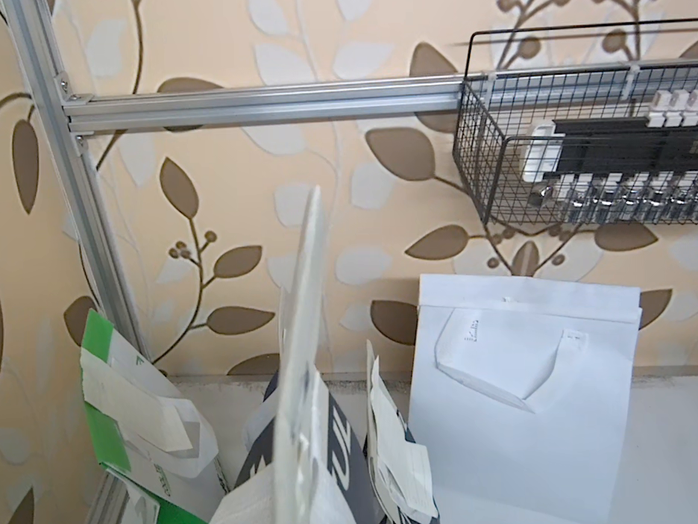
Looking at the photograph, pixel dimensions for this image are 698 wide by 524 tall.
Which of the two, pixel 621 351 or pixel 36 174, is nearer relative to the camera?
pixel 36 174

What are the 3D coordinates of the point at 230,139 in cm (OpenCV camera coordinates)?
(-15.4, -14.6, 62.7)

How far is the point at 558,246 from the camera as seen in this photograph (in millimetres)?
729

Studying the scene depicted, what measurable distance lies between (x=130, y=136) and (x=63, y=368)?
0.935ft

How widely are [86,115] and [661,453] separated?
2.704 ft

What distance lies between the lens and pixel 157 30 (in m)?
0.559

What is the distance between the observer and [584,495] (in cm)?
60.0

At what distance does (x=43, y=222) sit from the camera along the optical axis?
53.7cm

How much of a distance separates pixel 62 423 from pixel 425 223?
523 millimetres

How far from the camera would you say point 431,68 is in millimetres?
599

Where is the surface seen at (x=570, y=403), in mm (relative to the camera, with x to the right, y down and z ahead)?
(239, 146, 585)

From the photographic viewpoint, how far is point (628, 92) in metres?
0.584

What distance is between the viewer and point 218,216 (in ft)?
2.220

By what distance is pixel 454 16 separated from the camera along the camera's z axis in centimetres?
57.4

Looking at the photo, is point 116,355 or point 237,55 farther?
point 237,55

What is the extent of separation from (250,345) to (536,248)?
44.1 cm

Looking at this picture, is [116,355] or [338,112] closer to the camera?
[116,355]

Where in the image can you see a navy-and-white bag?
(303, 372)
